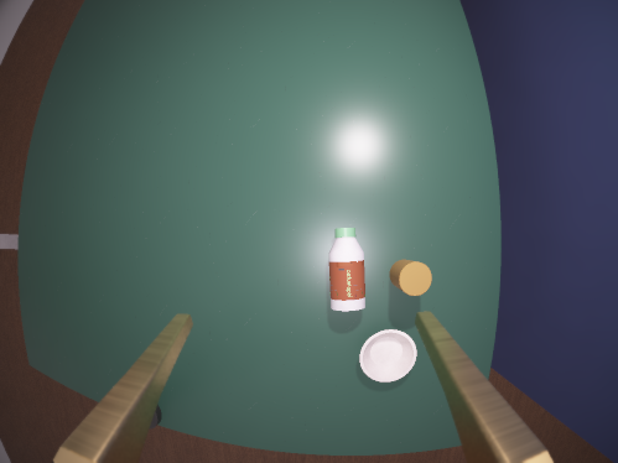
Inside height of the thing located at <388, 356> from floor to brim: 2.1 centimetres
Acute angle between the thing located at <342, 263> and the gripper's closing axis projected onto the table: 88 deg
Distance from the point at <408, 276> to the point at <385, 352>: 14.5 centimetres
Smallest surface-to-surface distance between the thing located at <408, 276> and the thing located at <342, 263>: 4.1 centimetres
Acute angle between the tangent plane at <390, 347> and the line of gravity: 90 deg
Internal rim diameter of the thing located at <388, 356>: 7.8 centimetres
